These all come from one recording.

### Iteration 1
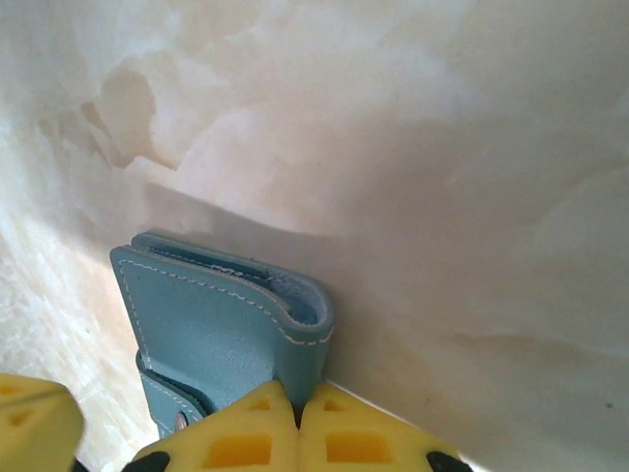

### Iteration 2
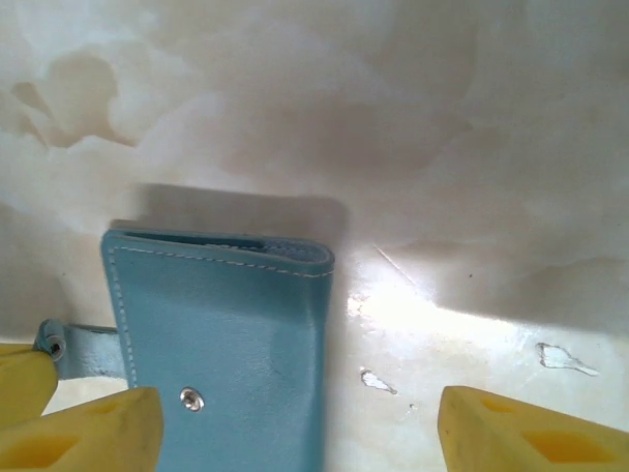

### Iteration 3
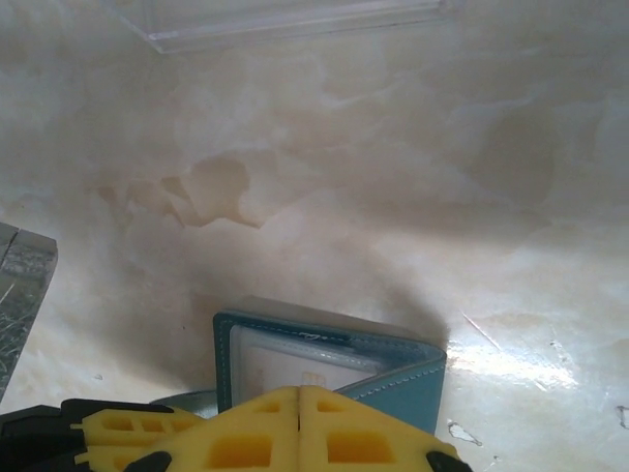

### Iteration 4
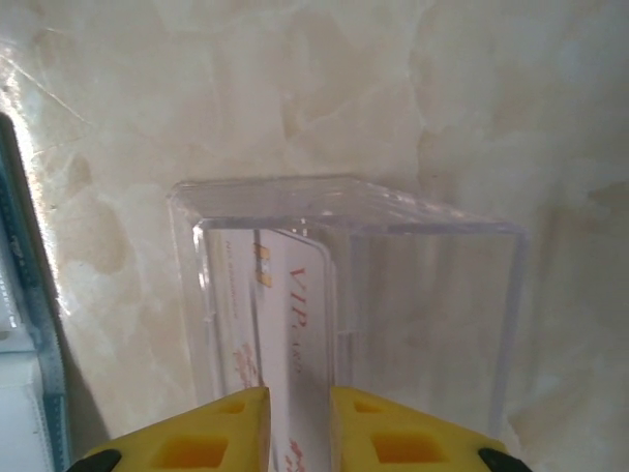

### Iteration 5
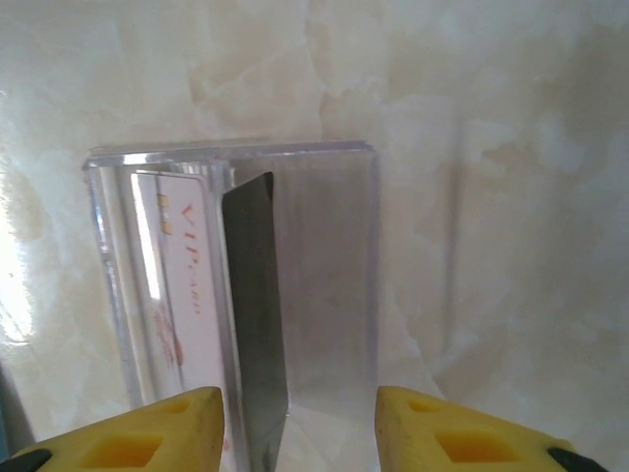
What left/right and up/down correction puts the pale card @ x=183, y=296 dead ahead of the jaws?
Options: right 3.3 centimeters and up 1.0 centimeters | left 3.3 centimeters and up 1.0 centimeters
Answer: left 3.3 centimeters and up 1.0 centimeters
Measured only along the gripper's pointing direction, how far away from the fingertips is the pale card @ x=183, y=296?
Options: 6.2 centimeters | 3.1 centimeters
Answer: 3.1 centimeters
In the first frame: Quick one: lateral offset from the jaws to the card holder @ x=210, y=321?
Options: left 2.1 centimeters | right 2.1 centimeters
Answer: left 2.1 centimeters
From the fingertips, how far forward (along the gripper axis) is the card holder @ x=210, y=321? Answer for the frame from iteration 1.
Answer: 1.1 centimeters.
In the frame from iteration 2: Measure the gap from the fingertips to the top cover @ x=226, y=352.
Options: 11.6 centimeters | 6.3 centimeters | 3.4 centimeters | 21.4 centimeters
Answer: 3.4 centimeters
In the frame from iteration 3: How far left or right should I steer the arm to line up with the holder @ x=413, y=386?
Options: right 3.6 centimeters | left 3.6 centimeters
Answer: right 3.6 centimeters
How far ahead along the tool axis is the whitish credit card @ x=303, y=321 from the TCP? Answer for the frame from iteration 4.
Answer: 1.4 centimeters.
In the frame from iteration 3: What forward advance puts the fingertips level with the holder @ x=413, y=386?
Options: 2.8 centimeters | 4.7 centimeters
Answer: 2.8 centimeters
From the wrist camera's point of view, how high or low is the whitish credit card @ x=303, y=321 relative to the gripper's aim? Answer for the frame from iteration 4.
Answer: Up 1.4 centimeters.
